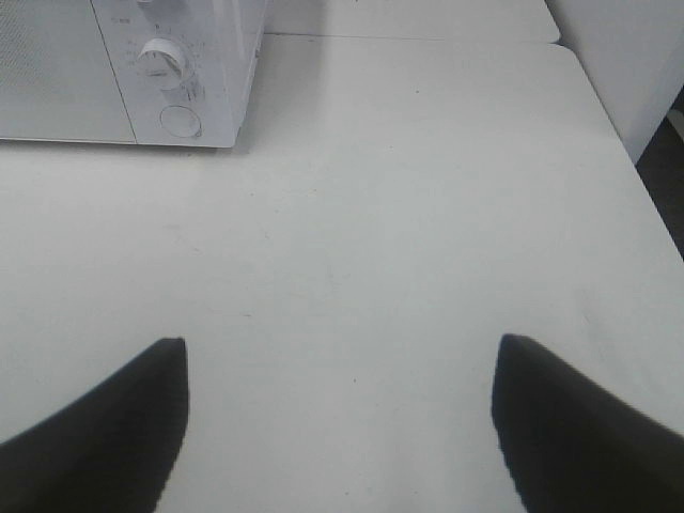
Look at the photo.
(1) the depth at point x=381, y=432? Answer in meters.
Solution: 0.356 meters
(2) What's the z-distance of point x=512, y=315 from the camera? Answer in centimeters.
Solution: 42.0 centimeters
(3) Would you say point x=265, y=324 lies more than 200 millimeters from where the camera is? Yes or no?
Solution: yes
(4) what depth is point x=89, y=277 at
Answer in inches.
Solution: 17.0 inches
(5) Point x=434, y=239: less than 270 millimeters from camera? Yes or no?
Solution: no
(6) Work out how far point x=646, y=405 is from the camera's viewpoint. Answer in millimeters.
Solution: 377 millimeters
